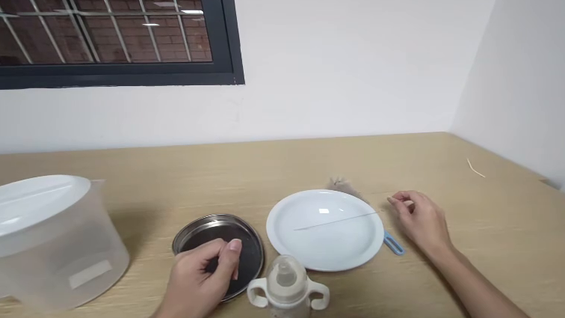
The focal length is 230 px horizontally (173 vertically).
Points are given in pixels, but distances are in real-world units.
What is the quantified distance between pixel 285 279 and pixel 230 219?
0.233 m

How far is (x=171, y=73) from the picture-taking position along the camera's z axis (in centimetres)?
76.2

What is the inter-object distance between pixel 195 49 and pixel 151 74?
0.747 metres

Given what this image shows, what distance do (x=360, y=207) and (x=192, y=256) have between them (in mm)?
290

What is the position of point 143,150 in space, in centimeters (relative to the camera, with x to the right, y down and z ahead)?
(-39.0, -3.8, 68.8)

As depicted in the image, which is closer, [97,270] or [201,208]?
[97,270]

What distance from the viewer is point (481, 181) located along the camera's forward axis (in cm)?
61.3

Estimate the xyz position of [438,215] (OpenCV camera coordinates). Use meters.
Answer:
(0.261, 0.120, 0.393)

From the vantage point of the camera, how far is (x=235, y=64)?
723 mm

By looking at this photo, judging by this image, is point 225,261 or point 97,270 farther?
point 97,270

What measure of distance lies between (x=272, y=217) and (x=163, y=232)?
9.00 inches

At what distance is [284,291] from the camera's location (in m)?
0.293

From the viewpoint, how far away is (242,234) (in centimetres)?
54.1

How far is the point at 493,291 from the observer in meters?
0.319

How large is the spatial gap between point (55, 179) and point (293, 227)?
36.7cm

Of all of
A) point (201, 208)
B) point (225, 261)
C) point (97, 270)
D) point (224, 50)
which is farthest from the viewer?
point (224, 50)

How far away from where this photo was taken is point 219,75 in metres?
0.757

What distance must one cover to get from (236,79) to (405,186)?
2.218 feet

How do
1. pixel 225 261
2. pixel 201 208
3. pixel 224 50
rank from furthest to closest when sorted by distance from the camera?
pixel 224 50, pixel 201 208, pixel 225 261

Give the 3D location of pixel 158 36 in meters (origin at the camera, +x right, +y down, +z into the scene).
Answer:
(-0.782, -1.024, 1.364)

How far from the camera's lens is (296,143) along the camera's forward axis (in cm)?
75.5

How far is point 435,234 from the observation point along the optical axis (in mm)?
378
